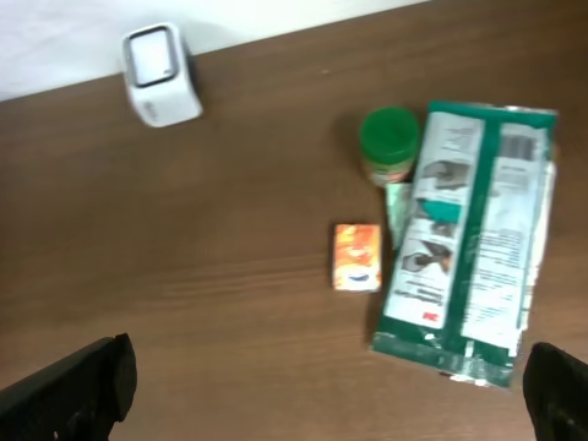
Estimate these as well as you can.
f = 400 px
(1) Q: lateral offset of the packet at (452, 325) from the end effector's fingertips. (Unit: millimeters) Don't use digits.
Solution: Right by one hundred thirty-one millimetres.
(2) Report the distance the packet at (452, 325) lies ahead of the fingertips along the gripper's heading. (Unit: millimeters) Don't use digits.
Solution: Two hundred forty-seven millimetres.
